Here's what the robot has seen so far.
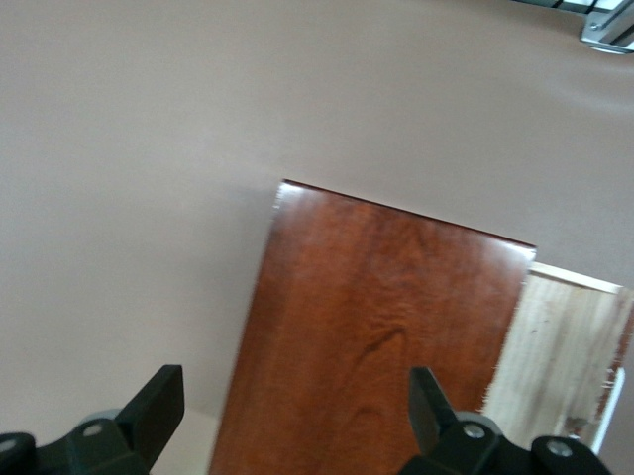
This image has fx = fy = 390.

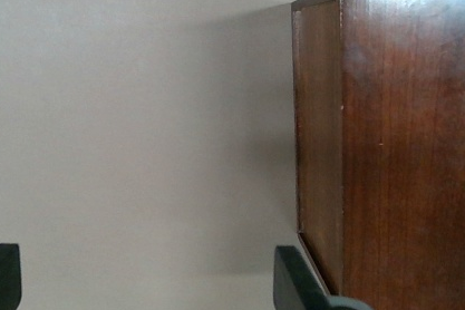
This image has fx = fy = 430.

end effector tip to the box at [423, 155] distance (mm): 352
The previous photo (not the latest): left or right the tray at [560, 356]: right
